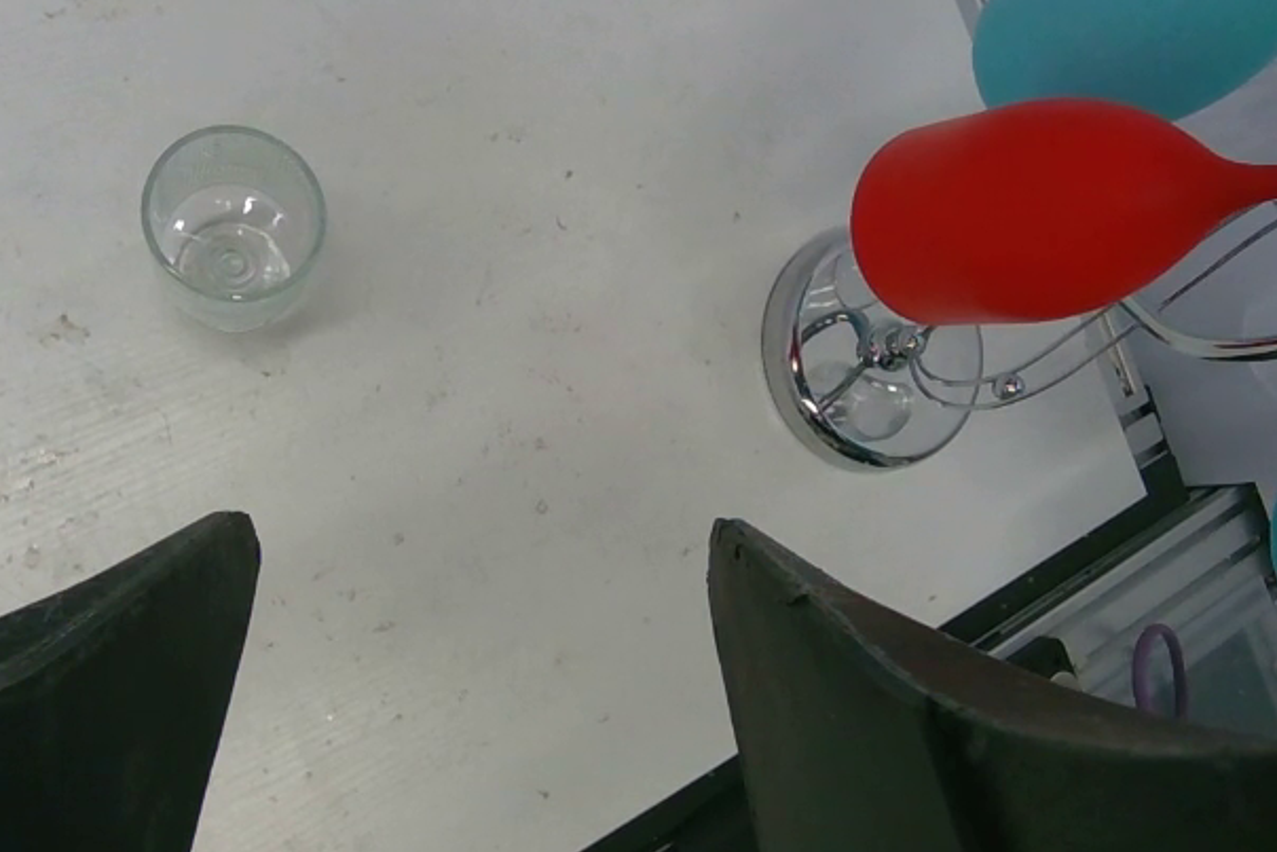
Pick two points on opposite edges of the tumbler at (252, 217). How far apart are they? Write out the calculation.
Physical span ≈ 7.2 cm
Edge pixels: (157, 265), (320, 184)
Span in the image = √((320 - 157)² + (265 - 184)²) = 182 px
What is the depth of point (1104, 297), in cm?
29.4
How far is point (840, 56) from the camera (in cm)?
56.9
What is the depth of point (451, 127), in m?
0.490
